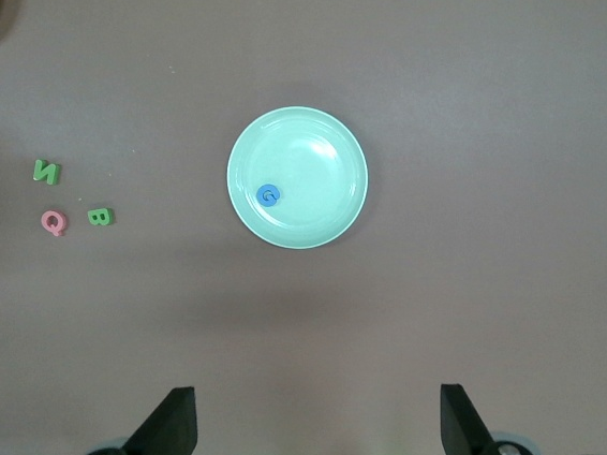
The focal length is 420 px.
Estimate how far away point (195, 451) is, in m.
0.688
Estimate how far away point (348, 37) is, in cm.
57.3
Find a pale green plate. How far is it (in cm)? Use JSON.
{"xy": [315, 164], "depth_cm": 59.9}
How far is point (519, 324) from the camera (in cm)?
63.8
